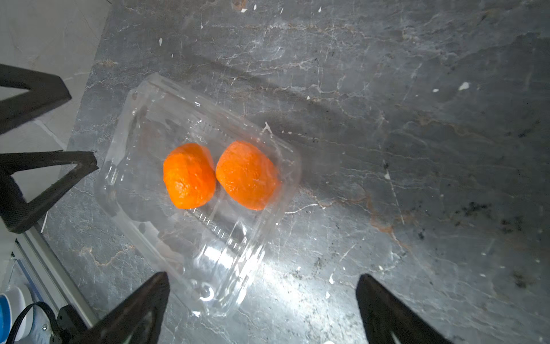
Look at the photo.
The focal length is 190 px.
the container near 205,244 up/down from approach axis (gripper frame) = down 7.4 cm
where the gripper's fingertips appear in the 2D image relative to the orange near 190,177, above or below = below
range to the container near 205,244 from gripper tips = 13.8 cm
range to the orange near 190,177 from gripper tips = 11.6 cm
